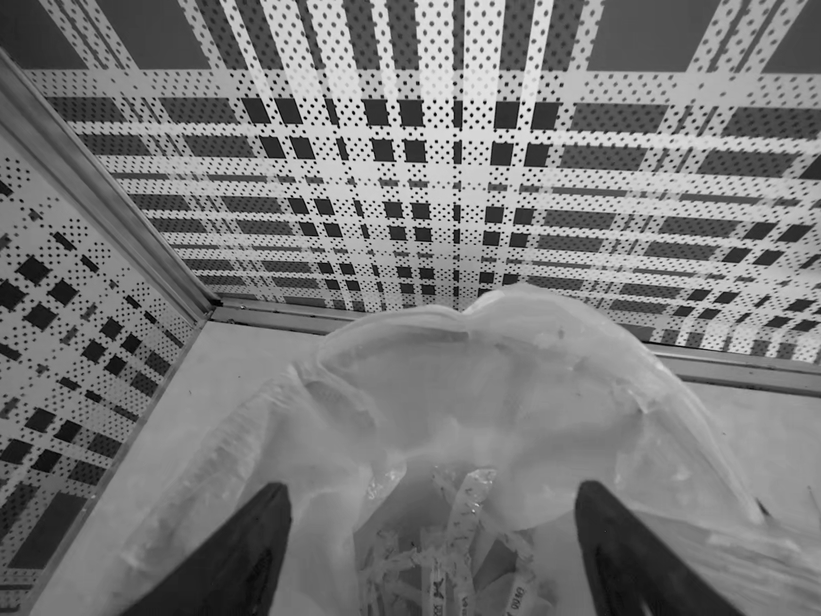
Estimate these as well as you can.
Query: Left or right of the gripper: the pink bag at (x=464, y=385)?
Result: right
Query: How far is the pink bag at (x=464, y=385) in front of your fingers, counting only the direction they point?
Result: approx. 3.2 inches
